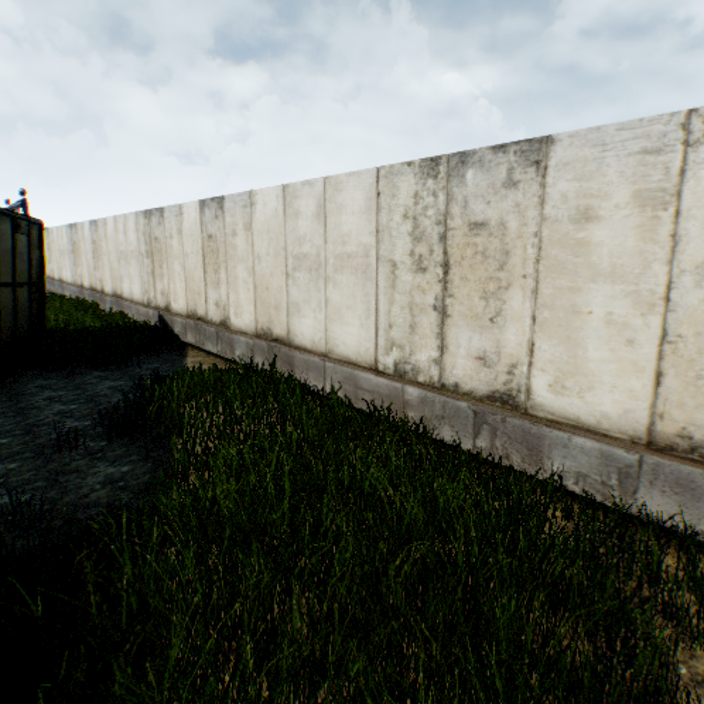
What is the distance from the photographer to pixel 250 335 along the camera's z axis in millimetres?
9749

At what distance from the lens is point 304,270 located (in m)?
7.92

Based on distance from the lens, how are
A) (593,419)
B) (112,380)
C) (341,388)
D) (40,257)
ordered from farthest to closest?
(40,257) > (112,380) > (341,388) > (593,419)

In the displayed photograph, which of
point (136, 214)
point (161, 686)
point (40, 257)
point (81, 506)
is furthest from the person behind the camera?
point (136, 214)

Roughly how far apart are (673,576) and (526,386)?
2133mm

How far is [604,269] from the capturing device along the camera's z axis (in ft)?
13.8

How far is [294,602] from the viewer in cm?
277

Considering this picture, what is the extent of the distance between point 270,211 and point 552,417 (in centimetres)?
617

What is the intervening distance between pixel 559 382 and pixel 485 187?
2.31 m

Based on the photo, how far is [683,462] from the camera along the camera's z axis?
393 centimetres

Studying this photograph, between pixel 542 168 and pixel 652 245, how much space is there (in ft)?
4.37

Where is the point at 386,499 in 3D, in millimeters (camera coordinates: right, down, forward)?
(319, 1320, 4094)

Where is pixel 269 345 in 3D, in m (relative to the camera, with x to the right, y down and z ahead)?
(-1.64, -0.14, 9.14)

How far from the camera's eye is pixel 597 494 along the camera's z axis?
455 centimetres

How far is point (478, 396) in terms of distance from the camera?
5522 mm

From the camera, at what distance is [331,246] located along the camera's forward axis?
727cm

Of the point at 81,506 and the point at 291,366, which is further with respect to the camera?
the point at 291,366

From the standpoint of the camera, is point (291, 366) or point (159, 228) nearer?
point (291, 366)

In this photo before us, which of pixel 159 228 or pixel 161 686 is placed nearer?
pixel 161 686

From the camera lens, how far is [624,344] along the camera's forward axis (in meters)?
4.17

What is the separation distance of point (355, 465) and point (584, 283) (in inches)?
117

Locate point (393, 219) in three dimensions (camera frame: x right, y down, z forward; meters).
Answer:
(0.58, -1.83, 6.16)

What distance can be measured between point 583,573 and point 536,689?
3.71ft
